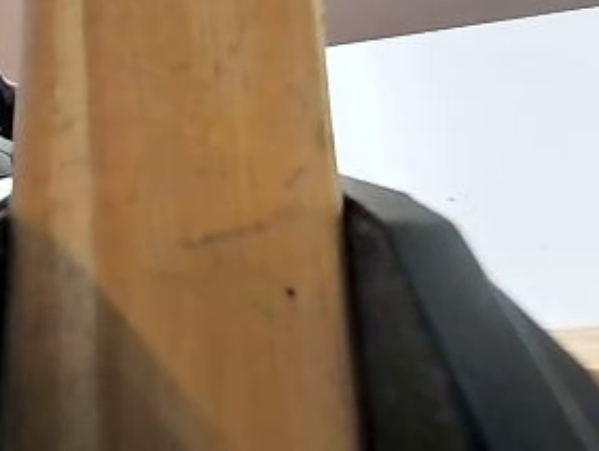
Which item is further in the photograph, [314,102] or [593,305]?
[593,305]

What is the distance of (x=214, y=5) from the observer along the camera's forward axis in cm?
8.6

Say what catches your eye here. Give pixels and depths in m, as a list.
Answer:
- leg (170, 138): 0.081 m

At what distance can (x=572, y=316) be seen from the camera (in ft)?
1.373

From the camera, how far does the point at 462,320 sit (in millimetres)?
65

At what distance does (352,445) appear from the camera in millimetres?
77

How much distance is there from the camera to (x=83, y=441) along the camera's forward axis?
0.072m

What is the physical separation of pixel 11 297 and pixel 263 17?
4.9cm

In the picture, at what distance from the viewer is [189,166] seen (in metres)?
0.081

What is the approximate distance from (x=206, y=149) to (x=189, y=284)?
1.7 cm

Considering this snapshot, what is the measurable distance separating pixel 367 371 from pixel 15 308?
0.139ft

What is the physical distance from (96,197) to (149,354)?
0.066 feet

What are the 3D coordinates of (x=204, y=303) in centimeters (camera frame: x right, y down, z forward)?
(-1.1, 0.9, 7.7)

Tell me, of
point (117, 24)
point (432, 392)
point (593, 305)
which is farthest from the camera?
point (593, 305)

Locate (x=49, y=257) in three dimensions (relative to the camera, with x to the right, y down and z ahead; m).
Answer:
(-0.031, 0.004, 0.076)

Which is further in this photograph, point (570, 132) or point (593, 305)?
point (570, 132)

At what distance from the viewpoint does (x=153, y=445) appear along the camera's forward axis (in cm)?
7.3

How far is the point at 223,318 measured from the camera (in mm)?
77
